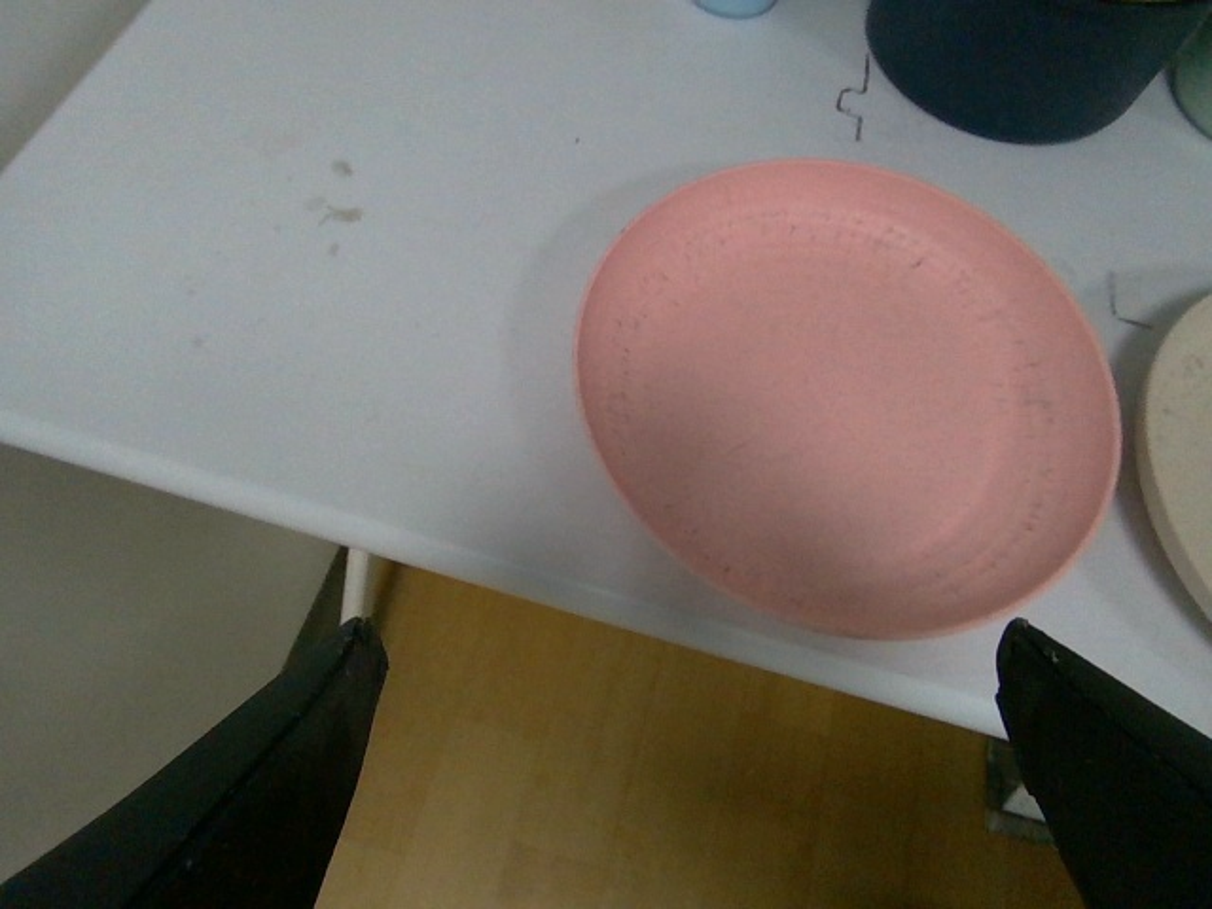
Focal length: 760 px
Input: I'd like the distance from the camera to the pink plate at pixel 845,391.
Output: That's 33.7 centimetres.
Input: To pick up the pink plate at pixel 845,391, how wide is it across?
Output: About 22.1 centimetres.
